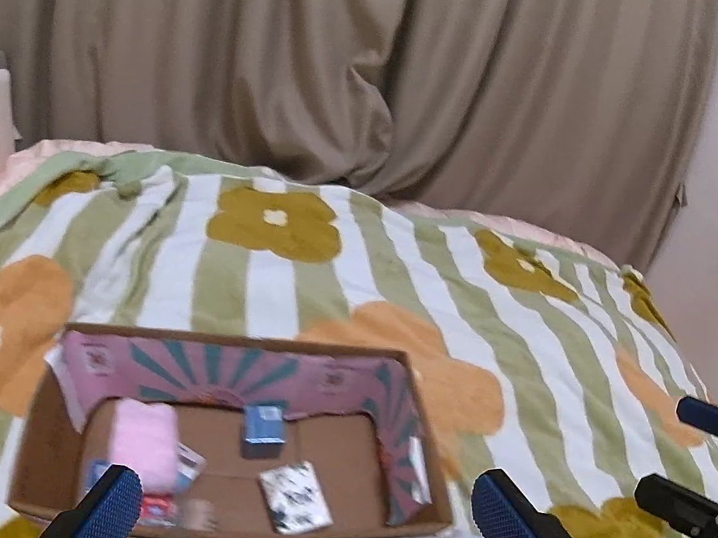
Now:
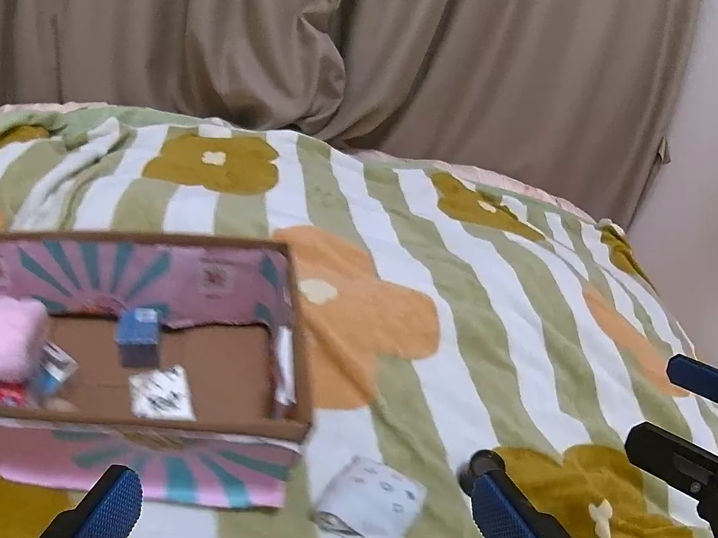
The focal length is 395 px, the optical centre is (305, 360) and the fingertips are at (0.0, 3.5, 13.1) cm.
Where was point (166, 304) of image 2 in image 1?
[286, 401]
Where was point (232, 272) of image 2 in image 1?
[350, 375]
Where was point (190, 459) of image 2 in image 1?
out of view
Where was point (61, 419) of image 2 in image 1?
out of view
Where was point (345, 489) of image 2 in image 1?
out of view
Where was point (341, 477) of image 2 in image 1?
out of view
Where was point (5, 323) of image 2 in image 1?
[147, 436]
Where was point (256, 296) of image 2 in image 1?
[367, 393]
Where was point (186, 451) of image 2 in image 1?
out of view
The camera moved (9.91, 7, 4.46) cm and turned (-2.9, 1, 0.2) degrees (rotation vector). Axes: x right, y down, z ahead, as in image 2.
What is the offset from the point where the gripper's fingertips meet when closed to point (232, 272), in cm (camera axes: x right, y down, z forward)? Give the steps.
Same point in image 1: (350, 375)
Lens distortion: small
With the camera's turn undone = (350, 375) rotated by (2.9, -1, -0.2) degrees = (343, 355)
Disparity in x = 343 - 232 = 111 px
Pixels from centre = 343 - 305 = 38 px
Depth = (focal length · move right - pixels from centre · move ahead) / disparity = (395 · 9.91 - 38 · 4.46) / 111 = (3914.45 - 169.48) / 111 = 3744.97 / 111 = 33.7 cm
Right of the camera ≈ -6.5 cm
Down from the camera ≈ -7.7 cm
From the fingertips = (right, down, depth) - fingertips = (-6.5, -7.7, 33.7) - (0.0, 3.5, 13.1) = (-6.5, -11.2, 20.6) cm
Would closing now pinch that exact spot? no
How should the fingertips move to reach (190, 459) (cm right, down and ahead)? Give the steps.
Same point in image 1: out of view, so can't triangulate
Estimated depth ≈ 23.1 cm
Right of the camera ≈ -7.1 cm
Down from the camera ≈ 6.1 cm
From the fingertips = (right, down, depth) - fingertips = (-7.1, 6.1, 23.1) - (0.0, 3.5, 13.1) = (-7.1, 2.6, 10.0) cm
Would closing now pinch that exact spot? no
